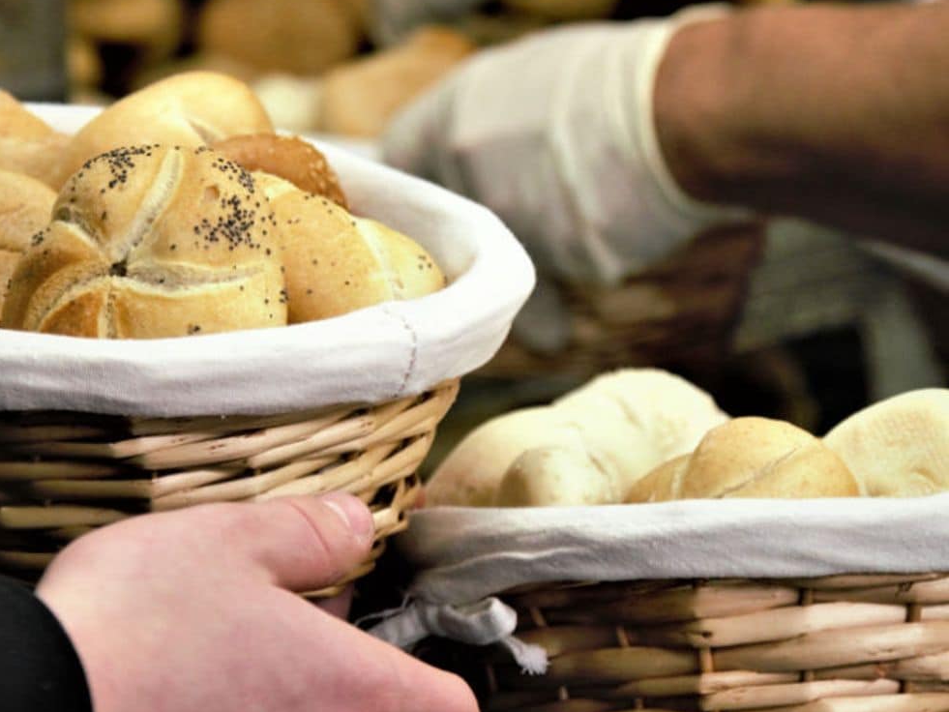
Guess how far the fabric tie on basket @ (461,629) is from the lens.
31.9 in.
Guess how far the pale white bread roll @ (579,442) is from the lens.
34.6 in.
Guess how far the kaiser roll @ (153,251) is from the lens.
29.1 in.
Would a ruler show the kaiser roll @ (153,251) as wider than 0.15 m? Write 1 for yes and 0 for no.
0
